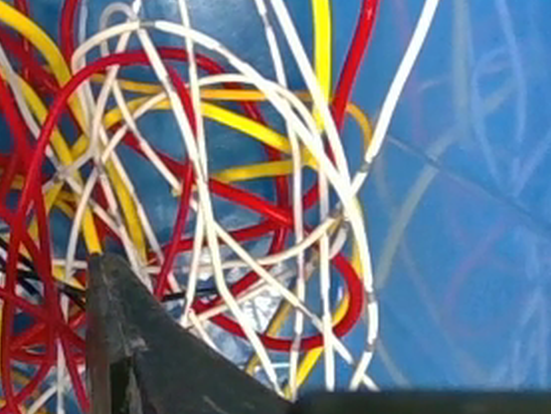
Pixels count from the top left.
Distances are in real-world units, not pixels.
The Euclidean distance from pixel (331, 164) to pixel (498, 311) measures 0.04 m.
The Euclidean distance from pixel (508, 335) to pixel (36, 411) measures 0.12 m.
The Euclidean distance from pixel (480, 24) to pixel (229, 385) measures 0.07 m.
